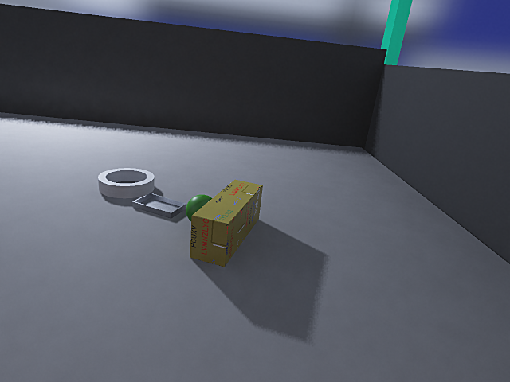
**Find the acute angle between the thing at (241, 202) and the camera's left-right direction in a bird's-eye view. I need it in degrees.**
73

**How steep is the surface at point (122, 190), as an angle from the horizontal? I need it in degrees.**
89

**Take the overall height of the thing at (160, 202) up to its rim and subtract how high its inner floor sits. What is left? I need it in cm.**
0.9

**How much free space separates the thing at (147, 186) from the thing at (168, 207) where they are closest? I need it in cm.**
1.6

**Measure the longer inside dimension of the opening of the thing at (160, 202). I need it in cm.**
7.6

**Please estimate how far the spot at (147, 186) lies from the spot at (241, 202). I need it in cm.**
23.3

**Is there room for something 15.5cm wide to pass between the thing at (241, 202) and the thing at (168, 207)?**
no

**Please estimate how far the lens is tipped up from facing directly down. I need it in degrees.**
69

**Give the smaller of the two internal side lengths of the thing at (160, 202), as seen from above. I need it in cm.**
4.4

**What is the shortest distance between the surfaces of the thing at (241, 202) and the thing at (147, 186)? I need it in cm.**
16.9

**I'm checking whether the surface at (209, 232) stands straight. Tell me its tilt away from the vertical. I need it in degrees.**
0

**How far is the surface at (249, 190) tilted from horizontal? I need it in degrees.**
0

